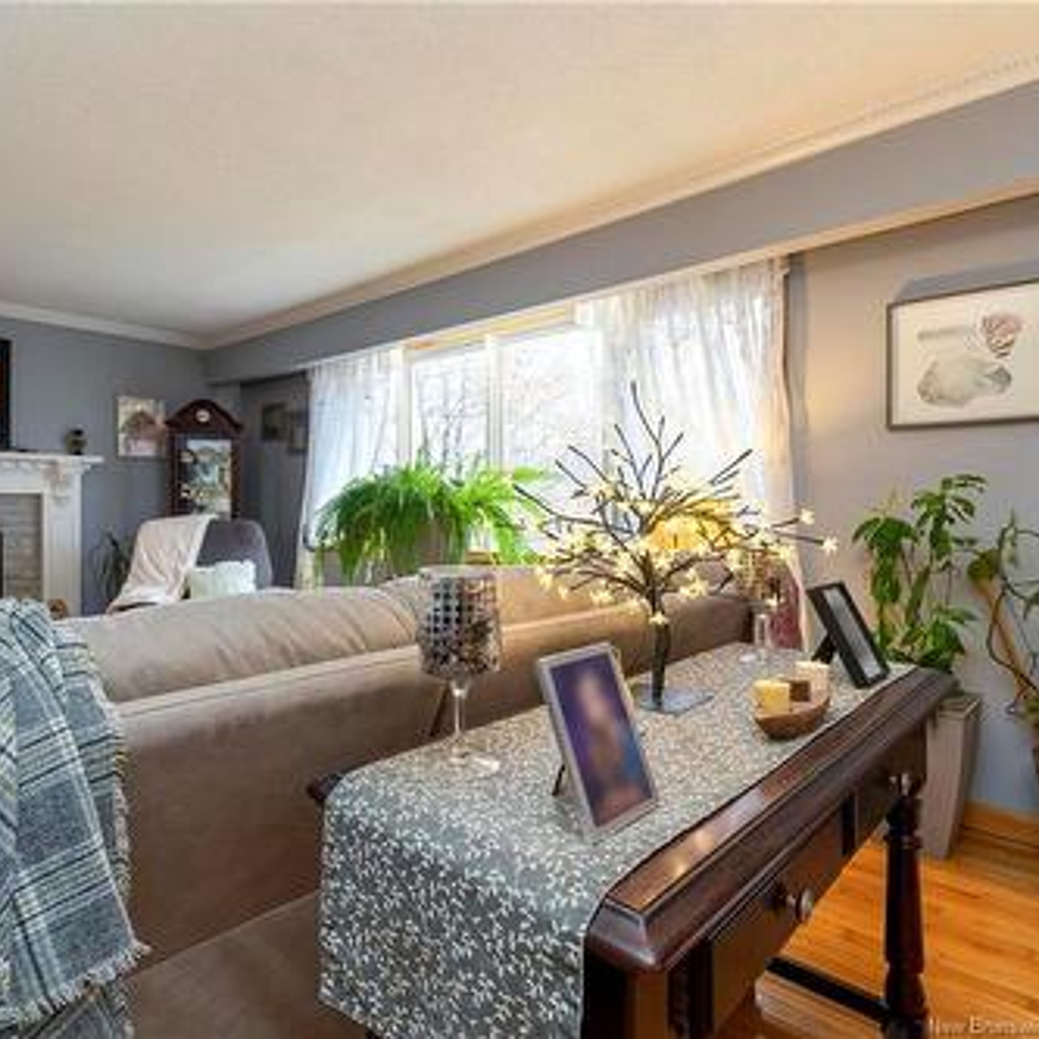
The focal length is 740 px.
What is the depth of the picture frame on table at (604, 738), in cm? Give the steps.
Edge pixels: (564, 650), (616, 828)
True size ≈ 20.6 cm
Apparent size = √((616 − 564)² + (828 − 650)²) = 185 px
Distance from the camera = focal length × true size ÷ apparent size = 740 × 20.6 ÷ 185 = 82.4 cm
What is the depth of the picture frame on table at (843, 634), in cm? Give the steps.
Edge pixels: (813, 585), (868, 687)
True size ≈ 21.8 cm
Apparent size = √((868 − 813)² + (687 − 585)²) = 116 px
Distance from the camera = focal length × true size ÷ apparent size = 740 × 21.8 ÷ 116 = 139.1 cm
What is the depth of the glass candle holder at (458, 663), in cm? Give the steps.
Edge pixels: (459, 565), (459, 770)
True size ≈ 26.8 cm
Apparent size = 770 − 565 = 205 px
Distance from the camera = focal length × true size ÷ apparent size = 740 × 26.8 ÷ 205 = 96.7 cm
